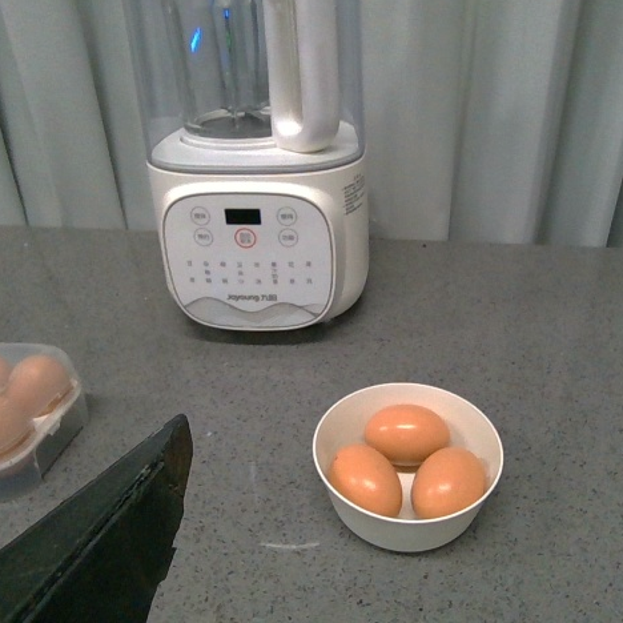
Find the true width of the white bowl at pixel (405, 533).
The real width of the white bowl at pixel (405, 533) is roughly 4.6 inches.
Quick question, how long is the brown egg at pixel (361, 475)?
The real-world length of the brown egg at pixel (361, 475) comes to approximately 1.9 inches.
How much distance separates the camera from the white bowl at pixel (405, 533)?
The range from the camera to the white bowl at pixel (405, 533) is 11.8 inches.
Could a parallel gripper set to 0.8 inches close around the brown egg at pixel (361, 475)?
no
